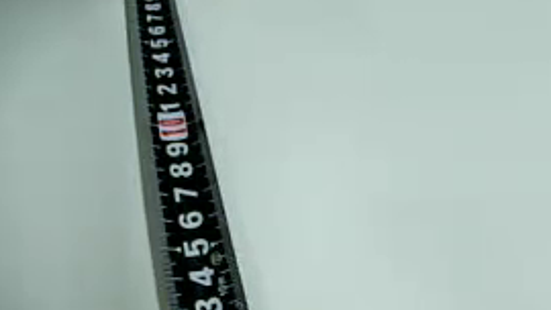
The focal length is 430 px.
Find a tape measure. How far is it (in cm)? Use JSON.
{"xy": [205, 300], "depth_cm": 12.8}
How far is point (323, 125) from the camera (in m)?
0.174
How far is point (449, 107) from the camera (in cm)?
17.6
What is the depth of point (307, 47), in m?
0.197
